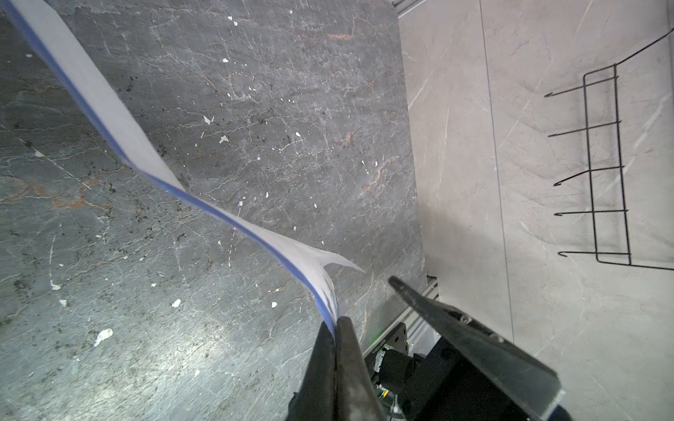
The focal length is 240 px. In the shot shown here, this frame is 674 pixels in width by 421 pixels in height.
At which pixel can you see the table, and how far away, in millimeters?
(255, 109), 307 millimeters

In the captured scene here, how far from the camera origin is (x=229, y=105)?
0.925ft

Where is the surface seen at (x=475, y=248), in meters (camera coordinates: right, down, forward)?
(0.364, 0.120, 0.616)

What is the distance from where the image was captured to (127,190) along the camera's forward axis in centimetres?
21.0

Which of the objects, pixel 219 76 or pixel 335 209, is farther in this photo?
pixel 335 209

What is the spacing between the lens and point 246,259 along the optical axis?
28.5cm

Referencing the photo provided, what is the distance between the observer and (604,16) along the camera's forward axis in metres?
0.425

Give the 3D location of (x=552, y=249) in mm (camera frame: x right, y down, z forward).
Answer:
(469, 102, 511)

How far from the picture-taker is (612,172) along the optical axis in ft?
1.442

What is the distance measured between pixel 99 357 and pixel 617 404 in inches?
33.56

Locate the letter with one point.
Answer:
(109, 109)

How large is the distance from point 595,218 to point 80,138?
2.528 ft

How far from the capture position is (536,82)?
0.500 metres

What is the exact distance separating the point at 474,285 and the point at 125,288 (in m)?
0.710

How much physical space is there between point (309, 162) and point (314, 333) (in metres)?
0.242

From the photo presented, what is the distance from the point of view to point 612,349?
468 millimetres

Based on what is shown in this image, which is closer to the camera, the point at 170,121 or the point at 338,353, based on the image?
the point at 338,353

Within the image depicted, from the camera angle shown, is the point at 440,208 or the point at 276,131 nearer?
the point at 276,131

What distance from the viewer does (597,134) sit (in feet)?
1.468
